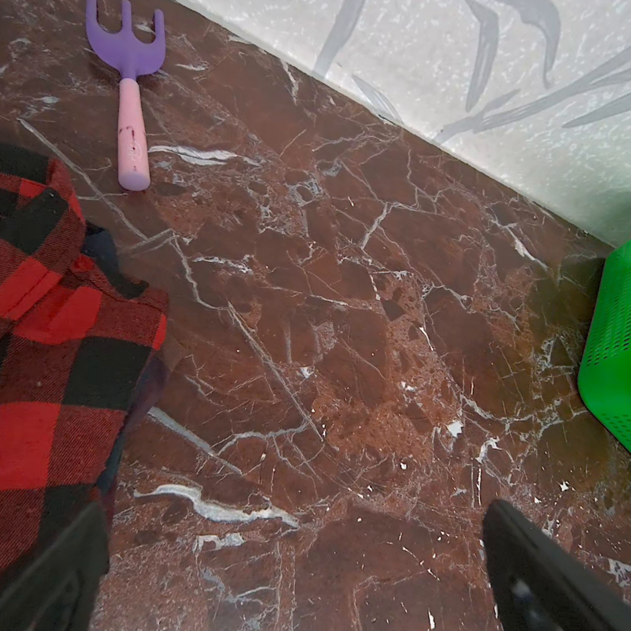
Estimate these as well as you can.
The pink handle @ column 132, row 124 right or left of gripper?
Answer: left
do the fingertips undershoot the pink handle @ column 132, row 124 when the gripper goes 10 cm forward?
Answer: Yes
